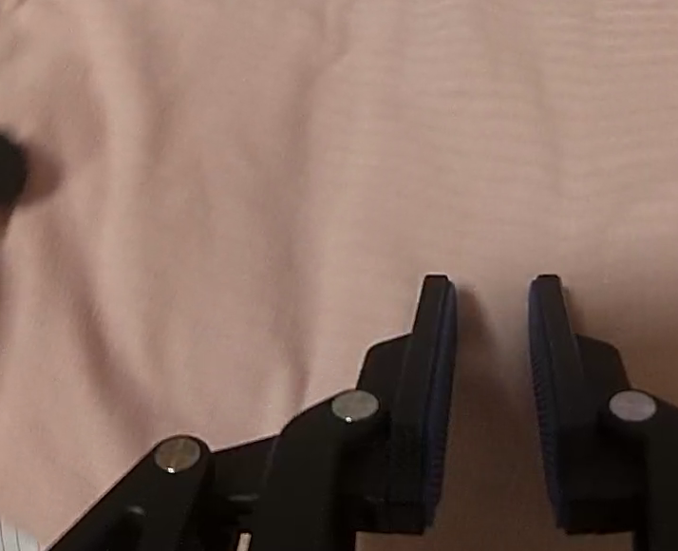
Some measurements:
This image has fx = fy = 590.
What distance separates pixel 275,360 from the camera? Reply in plain English.

Roughly 14.2 centimeters from the viewpoint.

Give me the range from the camera to pixel 249,143. Reply in plain English.

16.5 centimeters or so.

What distance separates the pink ribbed garment located at 493,117 from the camera? Reply in plain English.

It's about 14.0 centimeters away.

Which is farther out, pixel 311,352 or pixel 144,490? Reply in plain English.

Pixel 311,352 sits farther back.

